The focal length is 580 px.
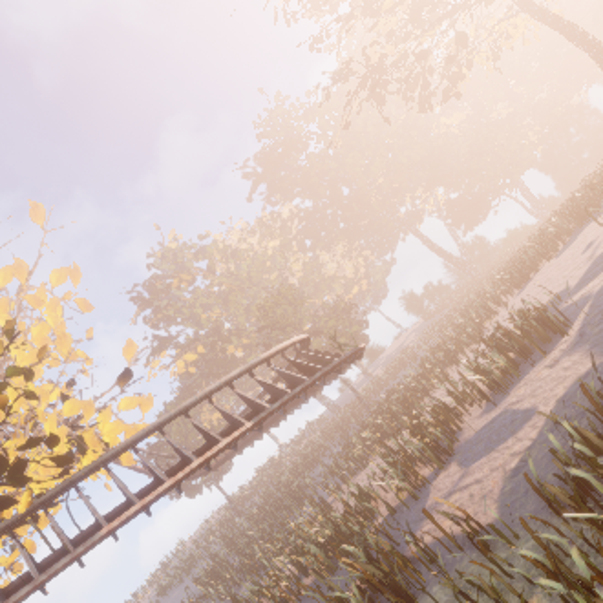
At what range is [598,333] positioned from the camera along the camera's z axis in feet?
44.0

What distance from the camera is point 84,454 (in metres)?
15.5

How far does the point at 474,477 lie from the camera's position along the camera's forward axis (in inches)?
489

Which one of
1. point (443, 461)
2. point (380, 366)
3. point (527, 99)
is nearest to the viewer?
point (443, 461)

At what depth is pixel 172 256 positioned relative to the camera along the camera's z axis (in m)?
63.6

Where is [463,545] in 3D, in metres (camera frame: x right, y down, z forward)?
(2.91, 4.44, 10.16)

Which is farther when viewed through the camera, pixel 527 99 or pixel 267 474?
pixel 527 99

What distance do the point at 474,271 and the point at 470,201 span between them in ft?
27.9

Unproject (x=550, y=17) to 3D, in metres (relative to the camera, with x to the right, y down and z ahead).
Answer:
(11.88, -13.28, 29.60)

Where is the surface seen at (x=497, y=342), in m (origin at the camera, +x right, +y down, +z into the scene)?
(6.59, 1.50, 19.66)

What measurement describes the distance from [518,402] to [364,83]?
21.6 metres

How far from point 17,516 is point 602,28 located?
219 feet

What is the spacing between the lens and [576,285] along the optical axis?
1913 centimetres

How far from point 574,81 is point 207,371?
64616 millimetres

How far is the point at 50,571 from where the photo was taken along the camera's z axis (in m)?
12.4

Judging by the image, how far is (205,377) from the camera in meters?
57.0

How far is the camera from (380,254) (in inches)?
3080

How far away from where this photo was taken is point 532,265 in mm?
32272

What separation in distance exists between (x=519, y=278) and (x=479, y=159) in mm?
36575

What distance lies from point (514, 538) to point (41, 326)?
40.5 feet

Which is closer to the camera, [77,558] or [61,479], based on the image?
[77,558]

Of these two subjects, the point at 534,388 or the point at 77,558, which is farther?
the point at 534,388

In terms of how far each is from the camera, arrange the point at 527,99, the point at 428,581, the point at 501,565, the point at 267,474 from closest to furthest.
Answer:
the point at 501,565 → the point at 428,581 → the point at 267,474 → the point at 527,99
